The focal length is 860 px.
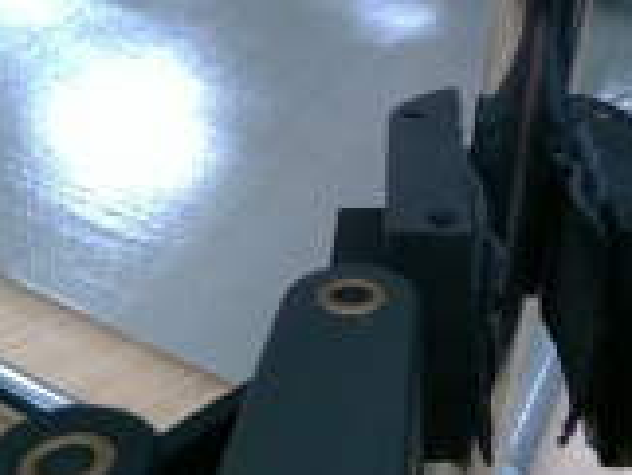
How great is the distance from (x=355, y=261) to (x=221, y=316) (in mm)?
127

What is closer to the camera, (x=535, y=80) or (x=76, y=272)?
(x=535, y=80)

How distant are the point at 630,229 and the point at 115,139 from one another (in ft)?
0.693

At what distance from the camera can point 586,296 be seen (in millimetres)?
84

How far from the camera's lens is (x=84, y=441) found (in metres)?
0.066

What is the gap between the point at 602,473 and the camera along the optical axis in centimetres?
17.7

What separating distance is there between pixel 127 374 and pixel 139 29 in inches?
6.16

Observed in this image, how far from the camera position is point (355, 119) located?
271 mm

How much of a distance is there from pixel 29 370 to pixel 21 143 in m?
0.088

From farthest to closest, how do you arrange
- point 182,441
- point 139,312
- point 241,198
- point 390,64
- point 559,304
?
point 390,64, point 241,198, point 139,312, point 559,304, point 182,441

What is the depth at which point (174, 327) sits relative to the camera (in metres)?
0.210

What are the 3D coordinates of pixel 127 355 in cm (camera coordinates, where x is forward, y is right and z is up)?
(20.5, -4.2, -2.6)

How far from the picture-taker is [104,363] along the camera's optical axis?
0.668 ft

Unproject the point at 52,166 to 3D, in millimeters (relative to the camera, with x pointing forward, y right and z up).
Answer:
(256, -75, 21)

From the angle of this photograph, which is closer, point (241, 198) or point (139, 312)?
point (139, 312)

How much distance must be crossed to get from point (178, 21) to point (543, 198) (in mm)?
249

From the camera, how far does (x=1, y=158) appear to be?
0.259 metres

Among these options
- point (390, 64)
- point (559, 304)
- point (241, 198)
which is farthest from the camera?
point (390, 64)

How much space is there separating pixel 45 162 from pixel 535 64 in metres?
0.200

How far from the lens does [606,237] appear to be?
3.10 inches

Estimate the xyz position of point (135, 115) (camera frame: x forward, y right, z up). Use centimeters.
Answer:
(27.4, -5.6, 3.9)

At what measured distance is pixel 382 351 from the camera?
6.8cm

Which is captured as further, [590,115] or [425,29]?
[425,29]
